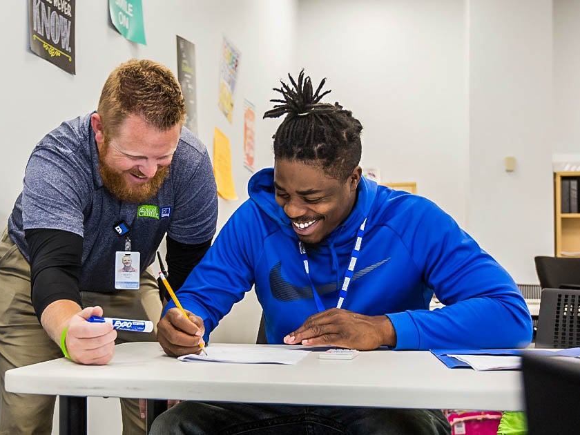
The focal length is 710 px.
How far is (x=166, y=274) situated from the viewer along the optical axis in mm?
2167

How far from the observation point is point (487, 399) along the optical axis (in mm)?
984

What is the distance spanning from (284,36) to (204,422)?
16.2ft

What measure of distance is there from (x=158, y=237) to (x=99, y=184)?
1.00 feet

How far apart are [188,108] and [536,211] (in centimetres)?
378

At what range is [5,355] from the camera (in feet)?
5.37

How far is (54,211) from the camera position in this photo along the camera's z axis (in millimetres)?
1470

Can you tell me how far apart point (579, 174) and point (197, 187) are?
4839mm

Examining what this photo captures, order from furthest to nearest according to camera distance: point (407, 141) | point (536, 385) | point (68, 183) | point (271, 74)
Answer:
point (407, 141) > point (271, 74) > point (68, 183) > point (536, 385)

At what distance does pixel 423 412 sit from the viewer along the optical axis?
51.0 inches

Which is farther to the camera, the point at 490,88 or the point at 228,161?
the point at 490,88

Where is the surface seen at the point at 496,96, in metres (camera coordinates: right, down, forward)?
(1.70, -1.00, 5.98)

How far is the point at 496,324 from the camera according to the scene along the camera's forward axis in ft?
4.80

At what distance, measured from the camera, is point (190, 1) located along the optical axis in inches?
126

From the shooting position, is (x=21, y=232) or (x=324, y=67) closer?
(x=21, y=232)

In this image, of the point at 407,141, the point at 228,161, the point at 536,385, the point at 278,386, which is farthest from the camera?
the point at 407,141

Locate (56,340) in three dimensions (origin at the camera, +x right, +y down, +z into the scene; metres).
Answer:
(-0.43, 0.23, 1.27)

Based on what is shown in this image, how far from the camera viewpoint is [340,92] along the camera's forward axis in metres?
6.62

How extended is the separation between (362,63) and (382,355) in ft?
18.1

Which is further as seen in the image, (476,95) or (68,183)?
(476,95)

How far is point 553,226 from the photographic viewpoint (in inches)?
233

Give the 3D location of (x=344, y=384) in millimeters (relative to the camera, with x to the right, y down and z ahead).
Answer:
(76, 234, 995)

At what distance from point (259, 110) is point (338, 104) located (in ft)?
9.90
